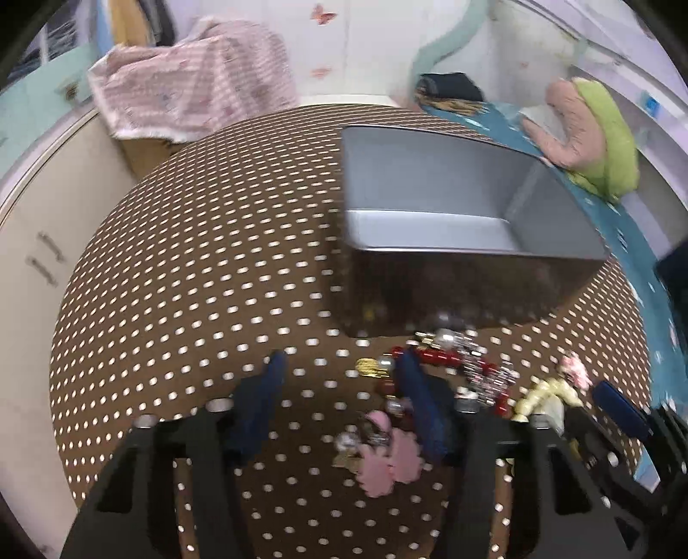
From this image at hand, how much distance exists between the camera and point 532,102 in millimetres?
1104

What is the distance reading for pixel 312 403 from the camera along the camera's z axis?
11.7 centimetres

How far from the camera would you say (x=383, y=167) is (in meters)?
0.150

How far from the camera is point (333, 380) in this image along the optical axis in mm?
124

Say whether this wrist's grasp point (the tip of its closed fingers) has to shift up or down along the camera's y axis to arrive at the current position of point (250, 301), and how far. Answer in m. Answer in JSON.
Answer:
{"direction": "up", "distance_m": 0.027}

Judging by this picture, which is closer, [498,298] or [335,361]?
[498,298]

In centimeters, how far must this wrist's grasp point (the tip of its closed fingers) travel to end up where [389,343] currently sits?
2.4

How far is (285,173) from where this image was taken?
0.211m

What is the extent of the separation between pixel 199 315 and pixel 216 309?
1.1 centimetres

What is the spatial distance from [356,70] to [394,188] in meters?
1.439

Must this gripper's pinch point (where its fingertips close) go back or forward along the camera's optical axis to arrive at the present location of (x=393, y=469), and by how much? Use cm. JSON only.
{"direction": "back", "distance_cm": 3.0}

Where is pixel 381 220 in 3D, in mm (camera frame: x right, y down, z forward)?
(24, -46, 174)

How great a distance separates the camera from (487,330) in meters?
0.139

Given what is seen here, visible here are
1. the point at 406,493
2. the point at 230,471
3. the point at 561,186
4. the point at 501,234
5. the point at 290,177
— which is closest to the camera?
the point at 230,471

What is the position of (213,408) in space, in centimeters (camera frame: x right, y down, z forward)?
(-4.1, 3.7, 6.9)

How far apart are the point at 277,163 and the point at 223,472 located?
0.237 metres

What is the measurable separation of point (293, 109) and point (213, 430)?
14.76 inches

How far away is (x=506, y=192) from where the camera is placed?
16.1 cm

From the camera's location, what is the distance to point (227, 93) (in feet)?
1.691

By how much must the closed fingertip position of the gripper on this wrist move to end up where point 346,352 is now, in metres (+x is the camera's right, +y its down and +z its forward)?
(0.001, -0.002, 0.001)

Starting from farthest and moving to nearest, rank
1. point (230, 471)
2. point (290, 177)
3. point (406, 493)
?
point (290, 177), point (406, 493), point (230, 471)

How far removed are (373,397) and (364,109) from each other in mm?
346

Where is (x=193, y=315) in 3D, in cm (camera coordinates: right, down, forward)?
(-8.9, 1.6, 13.7)

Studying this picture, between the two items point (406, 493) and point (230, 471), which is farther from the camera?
point (406, 493)

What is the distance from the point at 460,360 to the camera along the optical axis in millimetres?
127

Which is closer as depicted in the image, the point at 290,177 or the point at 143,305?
the point at 143,305

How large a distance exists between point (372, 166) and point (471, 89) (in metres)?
1.390
